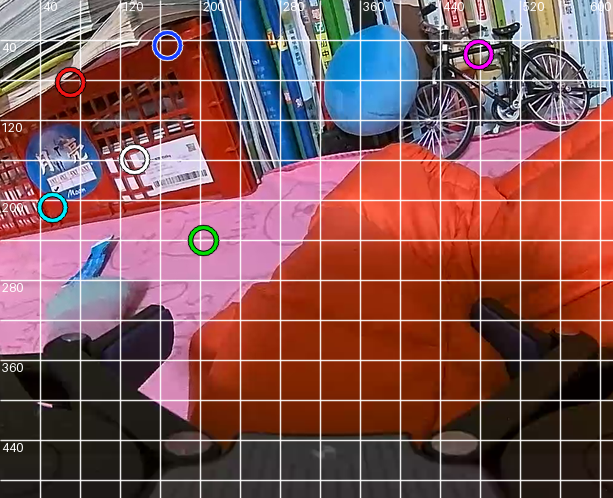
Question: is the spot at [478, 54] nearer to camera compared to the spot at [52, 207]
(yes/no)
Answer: Yes.

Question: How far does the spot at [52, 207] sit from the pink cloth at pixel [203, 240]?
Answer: Around 21.2 cm.

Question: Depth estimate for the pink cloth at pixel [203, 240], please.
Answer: Around 30.6 cm.

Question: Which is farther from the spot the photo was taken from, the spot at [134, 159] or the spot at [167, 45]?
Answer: The spot at [134, 159].

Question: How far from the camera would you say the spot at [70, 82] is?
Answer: Around 31.9 cm.

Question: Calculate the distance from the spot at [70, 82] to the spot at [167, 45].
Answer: Around 9.9 cm.

